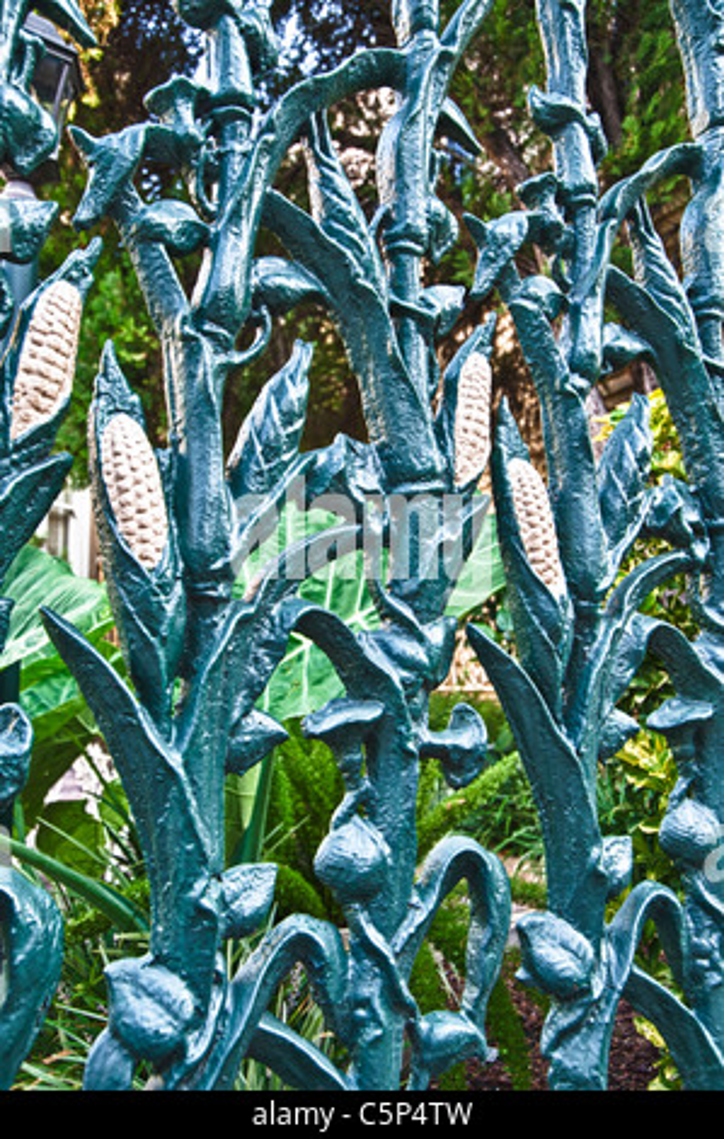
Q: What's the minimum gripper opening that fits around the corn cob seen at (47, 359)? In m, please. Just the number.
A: 0.04
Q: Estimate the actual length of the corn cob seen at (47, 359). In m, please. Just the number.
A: 0.12
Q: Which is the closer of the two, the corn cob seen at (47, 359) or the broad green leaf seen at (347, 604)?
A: corn cob
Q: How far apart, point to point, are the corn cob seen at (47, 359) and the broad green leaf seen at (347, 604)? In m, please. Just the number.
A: 1.35
